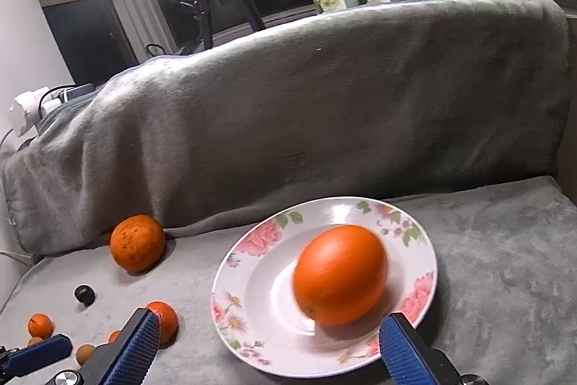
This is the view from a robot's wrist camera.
Someone mistakenly called the smaller of these two the bigger one. Which did they call bigger, the large orange located at (341, 269) or the floral plate located at (260, 322)?
=> The large orange.
Suppose a life-size photo of the floral plate located at (260, 322) is scaled to the real-world size of the large orange located at (341, 269). Does it get reduced?
=> Yes.
